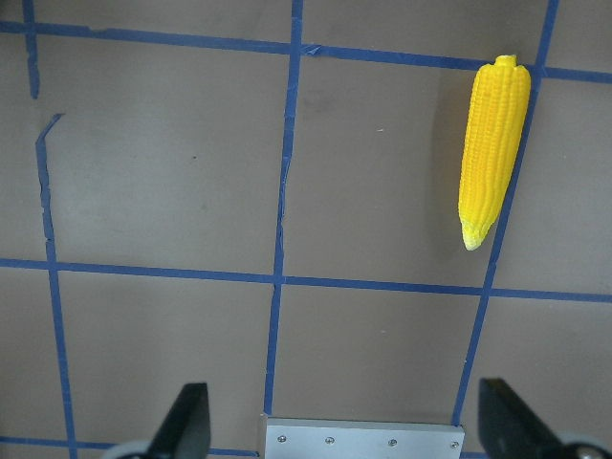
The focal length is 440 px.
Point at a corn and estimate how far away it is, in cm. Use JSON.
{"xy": [502, 83], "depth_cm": 38.7}
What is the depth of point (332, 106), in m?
0.431
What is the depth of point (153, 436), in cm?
55.3
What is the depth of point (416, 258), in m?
0.485
